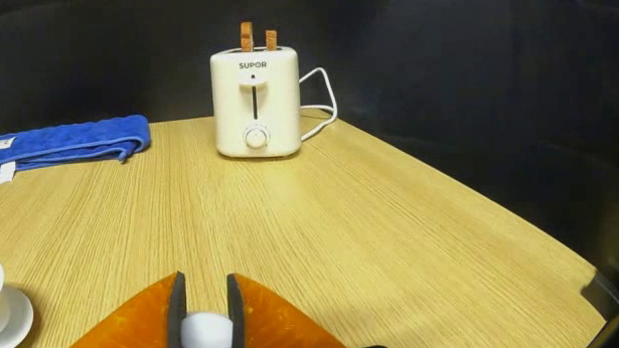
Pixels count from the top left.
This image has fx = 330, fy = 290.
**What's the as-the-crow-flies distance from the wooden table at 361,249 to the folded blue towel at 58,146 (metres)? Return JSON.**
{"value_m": 0.491}

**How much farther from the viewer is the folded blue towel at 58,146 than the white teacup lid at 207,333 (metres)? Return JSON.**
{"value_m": 0.310}

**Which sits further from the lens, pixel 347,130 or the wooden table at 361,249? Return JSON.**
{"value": "pixel 347,130"}

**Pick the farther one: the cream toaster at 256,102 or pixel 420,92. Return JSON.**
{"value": "pixel 420,92"}

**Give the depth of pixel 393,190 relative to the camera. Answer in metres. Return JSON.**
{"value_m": 0.370}

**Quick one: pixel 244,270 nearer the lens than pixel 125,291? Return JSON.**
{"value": false}

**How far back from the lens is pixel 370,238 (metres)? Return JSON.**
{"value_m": 0.286}

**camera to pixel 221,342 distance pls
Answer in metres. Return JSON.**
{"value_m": 0.100}

